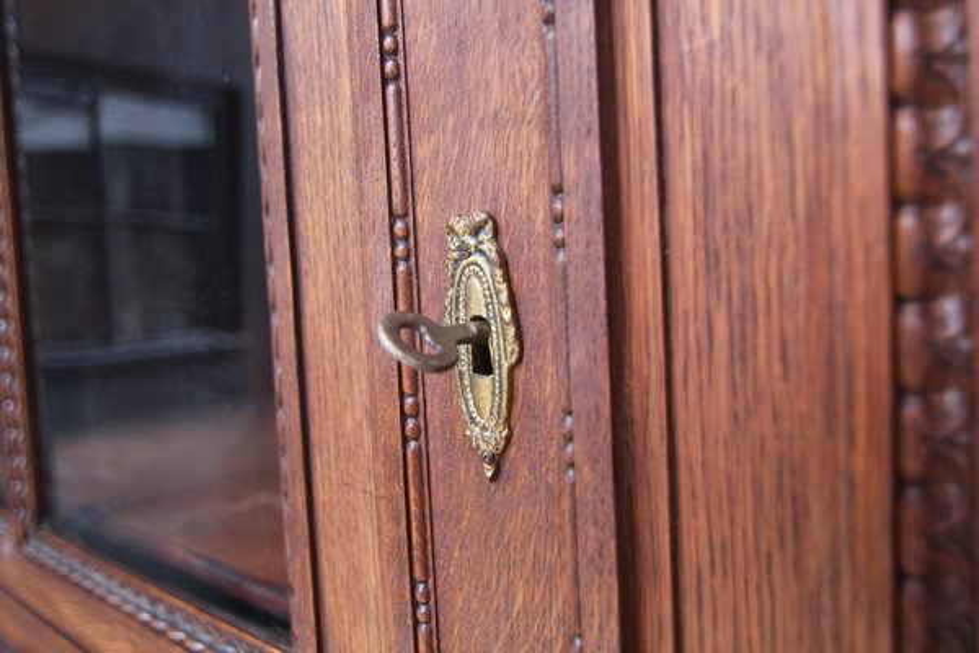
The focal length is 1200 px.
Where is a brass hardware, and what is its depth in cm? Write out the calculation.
Location: (469, 335)
Opposite edges: (462, 217), (491, 479)
Apparent size = √((491 - 462)² + (479 - 217)²) = 264 px
Real size ≈ 9.3 cm
Depth = focal length × real size / apparent size = 1200 × 9.3 / 264 = 42.3 cm
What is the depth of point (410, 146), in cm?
45.1
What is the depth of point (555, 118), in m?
0.394
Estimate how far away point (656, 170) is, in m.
0.371
